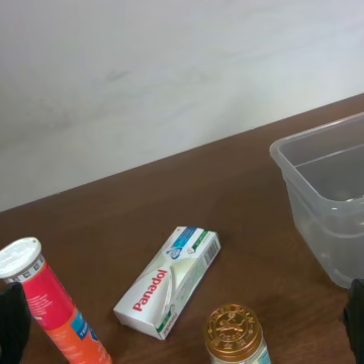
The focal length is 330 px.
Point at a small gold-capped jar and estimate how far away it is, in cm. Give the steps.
Position in the image: (235, 332)
Endpoints: (204, 333), (263, 333)
Size in pixels = 263 − 204 = 59 px
True size ≈ 3.8 cm
Distance = focal length × true size ÷ size in pixels = 330 × 3.8 ÷ 59 = 21.3 cm
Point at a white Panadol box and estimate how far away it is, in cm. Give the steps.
Position in the image: (169, 281)
Endpoints: (135, 329), (202, 228)
Size in pixels = √((202 − 135)² + (329 − 228)²) = 121 px
True size ≈ 11.9 cm
Distance = focal length × true size ÷ size in pixels = 330 × 11.9 ÷ 121 = 32.5 cm
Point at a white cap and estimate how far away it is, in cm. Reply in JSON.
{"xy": [16, 258], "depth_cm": 20.1}
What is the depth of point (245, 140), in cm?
59.0
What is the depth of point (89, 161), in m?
0.608
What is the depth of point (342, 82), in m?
0.609
